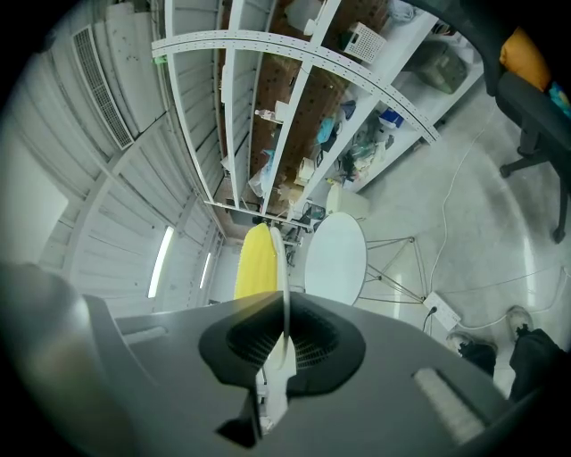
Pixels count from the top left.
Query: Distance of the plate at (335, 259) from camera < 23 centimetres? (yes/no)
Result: no
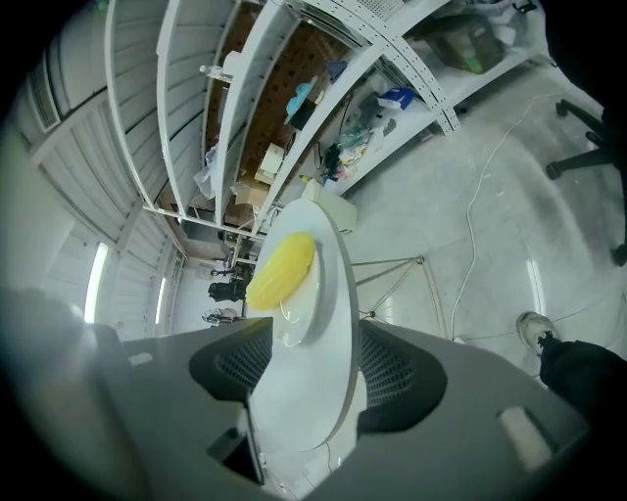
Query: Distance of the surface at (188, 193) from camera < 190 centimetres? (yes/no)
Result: yes
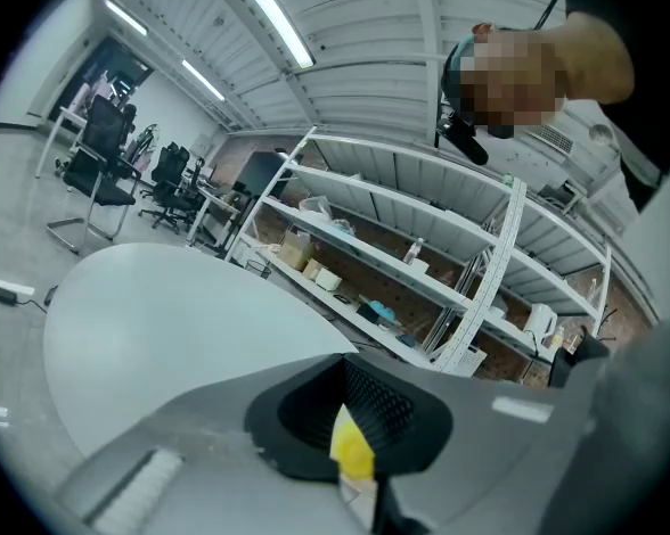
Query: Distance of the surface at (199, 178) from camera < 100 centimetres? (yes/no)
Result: no
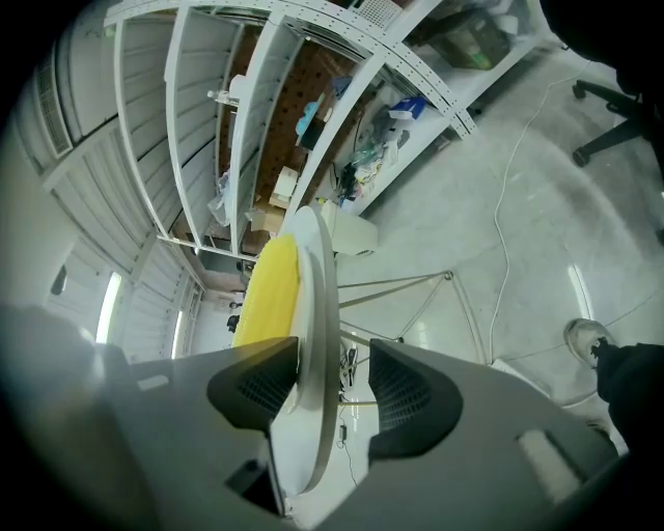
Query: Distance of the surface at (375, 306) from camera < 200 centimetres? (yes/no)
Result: yes
